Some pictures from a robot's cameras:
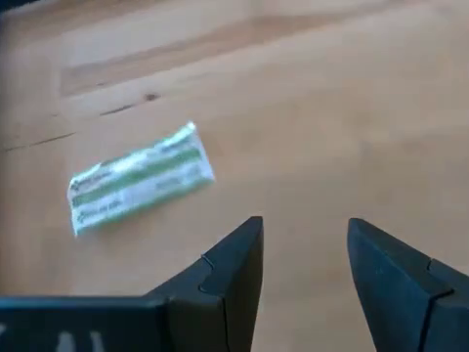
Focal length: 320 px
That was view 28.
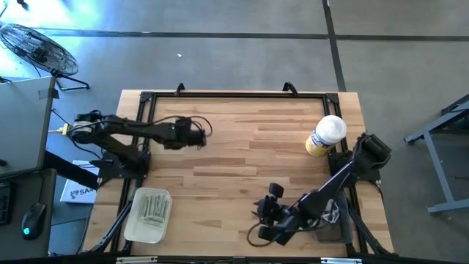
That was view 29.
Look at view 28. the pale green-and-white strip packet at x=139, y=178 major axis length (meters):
0.094
